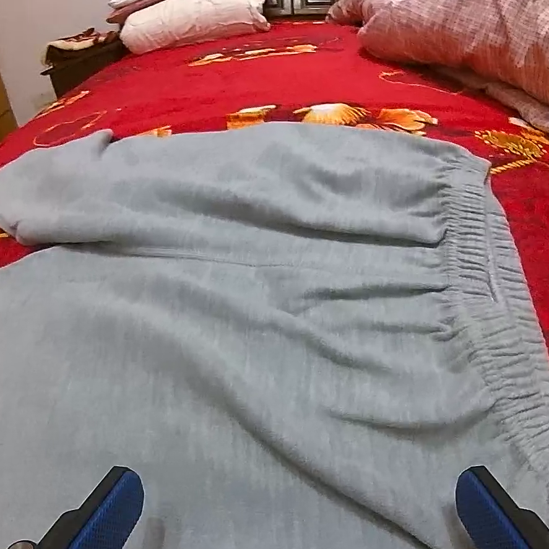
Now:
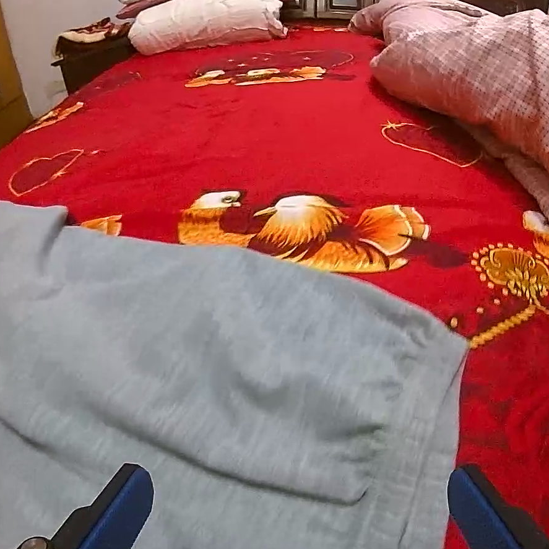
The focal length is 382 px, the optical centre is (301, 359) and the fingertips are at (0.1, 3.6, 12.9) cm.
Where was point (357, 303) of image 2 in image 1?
[397, 144]
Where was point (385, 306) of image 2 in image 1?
[420, 143]
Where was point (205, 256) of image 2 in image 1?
[260, 128]
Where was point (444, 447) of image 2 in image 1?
[495, 210]
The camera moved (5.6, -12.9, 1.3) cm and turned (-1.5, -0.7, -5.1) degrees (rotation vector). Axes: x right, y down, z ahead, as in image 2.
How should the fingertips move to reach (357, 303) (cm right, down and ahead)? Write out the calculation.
Match in image 1: (397, 144)
Lens distortion: too large to triangulate
Estimated depth ≈ 22.9 cm
Right of the camera = (x - centre x) × depth / focal length = (357 - 301) × 22.9 / 382 = 3.4 cm
Down from the camera = (y - centre y) × depth / focal length = (303 - 359) × 22.9 / 382 = -3.4 cm
From the fingertips = (right, down, depth) - fingertips = (3.4, -3.4, 22.9) - (0.1, 3.6, 12.9) = (3.3, -7.0, 10.0) cm
Would closing now pinch that exact spot? no
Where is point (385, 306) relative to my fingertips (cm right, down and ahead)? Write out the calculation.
Match in image 1: (420, 143)
Lens distortion: too large to triangulate
Estimated depth ≈ 22.6 cm
Right of the camera = (x - centre x) × depth / focal length = (385 - 301) × 22.6 / 382 = 5.0 cm
Down from the camera = (y - centre y) × depth / focal length = (306 - 359) × 22.6 / 382 = -3.1 cm
From the fingertips = (right, down, depth) - fingertips = (5.0, -3.1, 22.6) - (0.1, 3.6, 12.9) = (4.9, -6.7, 9.7) cm
Would closing now pinch that exact spot? no
